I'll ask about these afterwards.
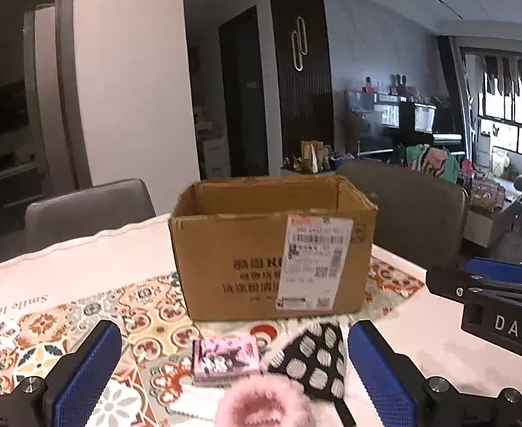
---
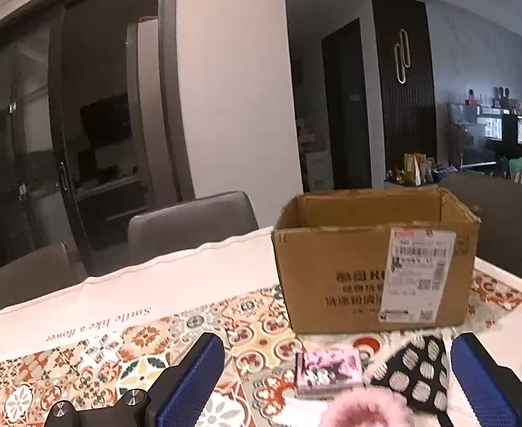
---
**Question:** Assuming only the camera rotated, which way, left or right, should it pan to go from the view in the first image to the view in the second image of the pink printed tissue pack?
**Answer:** left

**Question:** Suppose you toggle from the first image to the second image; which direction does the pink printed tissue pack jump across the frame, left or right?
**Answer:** right

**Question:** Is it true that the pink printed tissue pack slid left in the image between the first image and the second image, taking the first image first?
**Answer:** no

